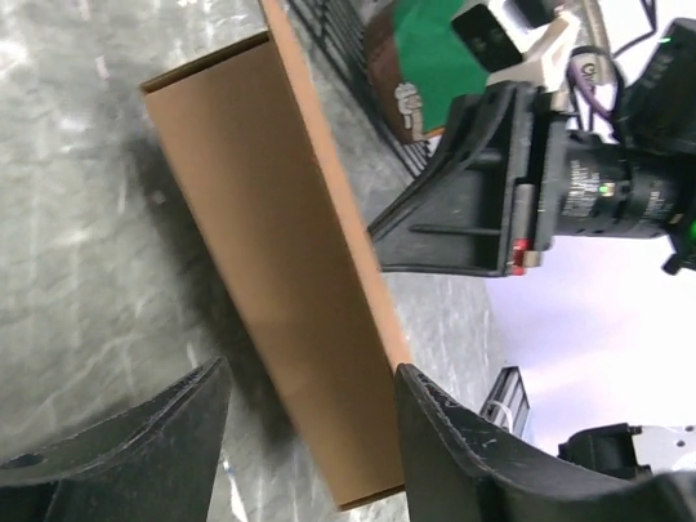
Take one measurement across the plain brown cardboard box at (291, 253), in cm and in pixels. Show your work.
True size ≈ 18.5 cm
Edge pixels: (214, 54), (386, 495)
Size in the image = sqrt((386 - 214)^2 + (495 - 54)^2) = 473 px
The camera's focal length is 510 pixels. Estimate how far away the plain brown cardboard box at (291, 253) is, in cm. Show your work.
Depth = focal length * true size / size in the image = 510 * 18.5 / 473 = 19.9 cm
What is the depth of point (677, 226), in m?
0.299
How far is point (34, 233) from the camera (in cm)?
16.8
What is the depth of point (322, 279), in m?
0.194
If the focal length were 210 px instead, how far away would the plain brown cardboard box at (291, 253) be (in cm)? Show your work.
Depth = focal length * true size / size in the image = 210 * 18.5 / 473 = 8.2 cm
